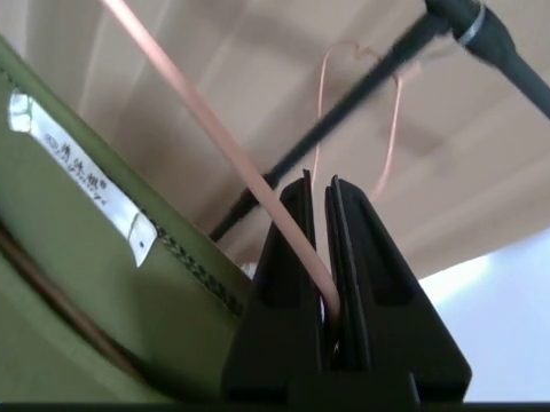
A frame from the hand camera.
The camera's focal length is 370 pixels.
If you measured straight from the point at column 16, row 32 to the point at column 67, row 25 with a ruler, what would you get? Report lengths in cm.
Close to 10.2 centimeters.
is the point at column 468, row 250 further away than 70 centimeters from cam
yes
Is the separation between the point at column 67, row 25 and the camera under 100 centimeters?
yes
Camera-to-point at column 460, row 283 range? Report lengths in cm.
I'd estimate 103.0 centimeters.
